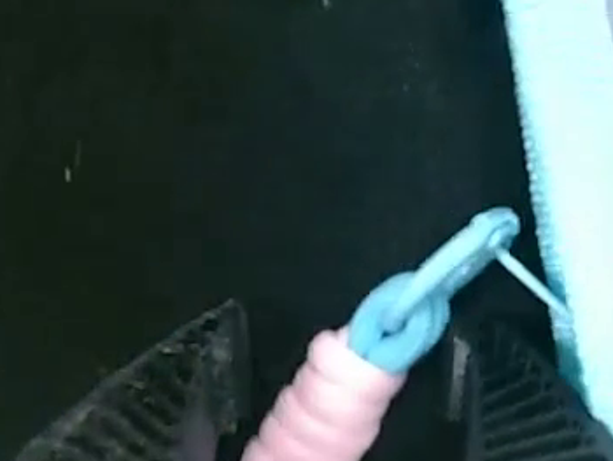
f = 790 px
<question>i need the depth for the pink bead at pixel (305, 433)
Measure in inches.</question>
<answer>4.9 inches.</answer>
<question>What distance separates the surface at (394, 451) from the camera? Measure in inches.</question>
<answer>5.6 inches.</answer>
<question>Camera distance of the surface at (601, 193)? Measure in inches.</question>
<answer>4.4 inches.</answer>
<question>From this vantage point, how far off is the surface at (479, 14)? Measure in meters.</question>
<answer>0.128 meters.</answer>
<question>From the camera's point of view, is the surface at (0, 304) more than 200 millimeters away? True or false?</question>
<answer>False.</answer>
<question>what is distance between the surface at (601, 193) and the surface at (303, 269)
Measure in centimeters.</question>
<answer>5.2 centimeters.</answer>
